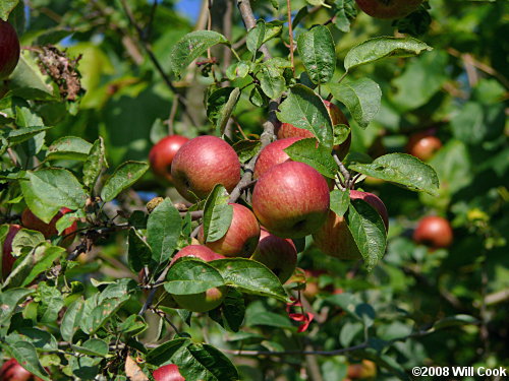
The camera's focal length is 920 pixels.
The width across the apple near 291,199 works out to 0.065 meters.
The longest measurement of the green leaf near 401,172 is around 0.076 meters.
